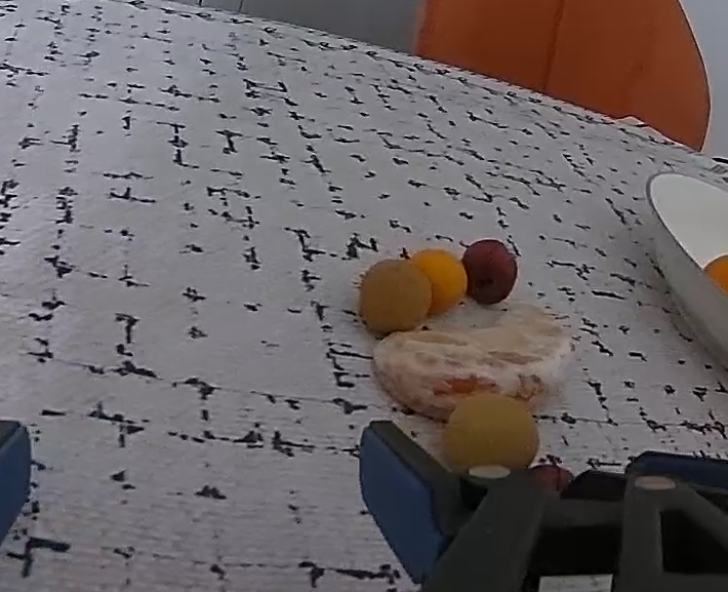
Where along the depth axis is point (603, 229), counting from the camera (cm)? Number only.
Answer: 40.9
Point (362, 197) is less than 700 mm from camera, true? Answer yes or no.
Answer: Yes.
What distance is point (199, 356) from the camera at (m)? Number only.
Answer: 0.217
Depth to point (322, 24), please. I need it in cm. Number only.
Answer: 171.8
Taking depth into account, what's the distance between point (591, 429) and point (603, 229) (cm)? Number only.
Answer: 17.7
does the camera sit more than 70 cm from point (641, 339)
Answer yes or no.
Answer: No.
